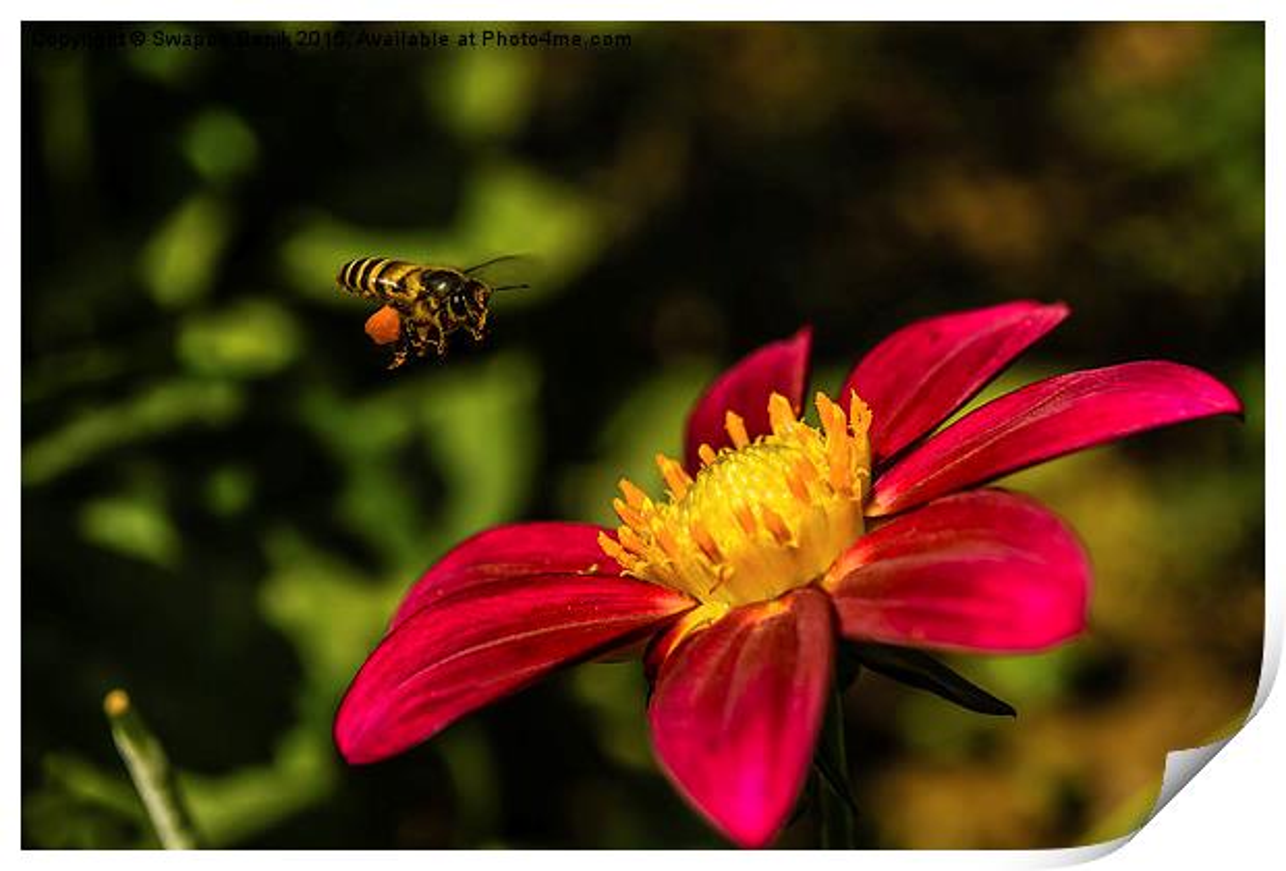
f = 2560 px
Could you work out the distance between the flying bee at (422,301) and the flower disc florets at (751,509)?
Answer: Just about 4.1 centimeters.
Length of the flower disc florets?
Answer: Looks like 1.7 centimeters.
